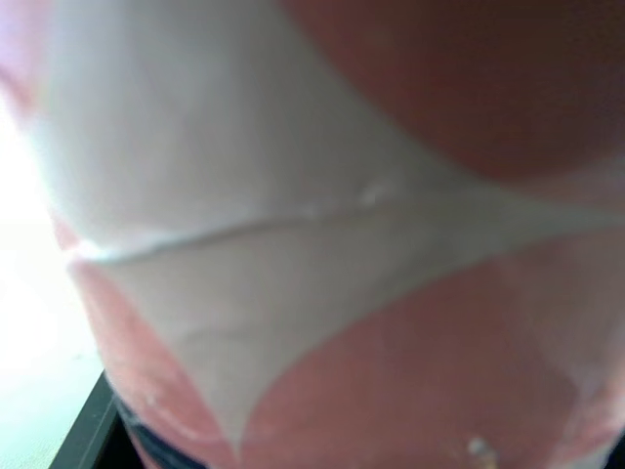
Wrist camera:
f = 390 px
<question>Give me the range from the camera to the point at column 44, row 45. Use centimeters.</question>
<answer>10.2 centimeters</answer>
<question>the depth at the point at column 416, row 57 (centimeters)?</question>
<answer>8.9 centimeters</answer>
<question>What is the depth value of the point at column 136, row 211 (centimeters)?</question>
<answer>10.7 centimeters</answer>
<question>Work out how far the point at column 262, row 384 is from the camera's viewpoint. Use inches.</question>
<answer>2.6 inches</answer>
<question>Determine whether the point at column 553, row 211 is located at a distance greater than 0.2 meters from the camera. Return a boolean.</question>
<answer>False</answer>
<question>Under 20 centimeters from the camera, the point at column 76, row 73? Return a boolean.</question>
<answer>True</answer>
